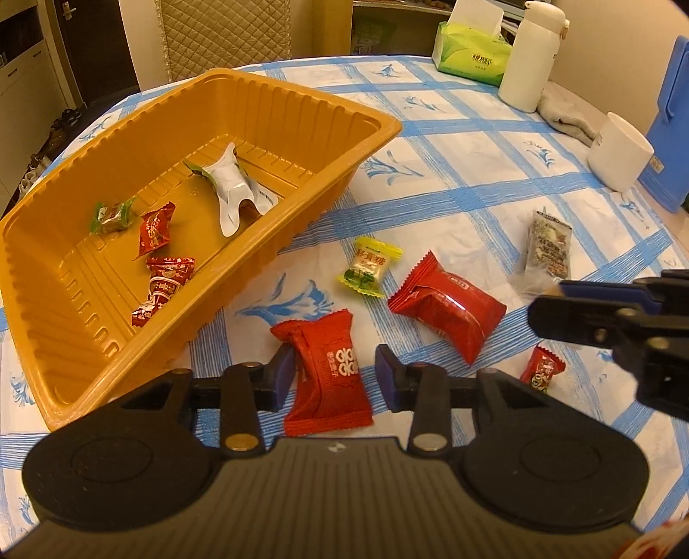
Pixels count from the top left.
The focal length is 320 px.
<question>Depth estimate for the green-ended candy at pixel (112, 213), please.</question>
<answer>Approximately 21.5 centimeters.</answer>
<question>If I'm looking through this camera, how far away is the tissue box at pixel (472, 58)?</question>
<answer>Approximately 40.2 centimeters.</answer>
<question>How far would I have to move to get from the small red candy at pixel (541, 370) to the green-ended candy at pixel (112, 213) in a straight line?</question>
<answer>Approximately 33.1 centimeters.</answer>
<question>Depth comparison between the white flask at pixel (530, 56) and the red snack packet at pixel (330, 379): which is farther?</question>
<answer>The white flask.</answer>
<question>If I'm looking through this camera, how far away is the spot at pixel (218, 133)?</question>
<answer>Approximately 29.3 centimeters.</answer>
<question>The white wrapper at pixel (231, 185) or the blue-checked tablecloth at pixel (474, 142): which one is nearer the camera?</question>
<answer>The white wrapper.</answer>
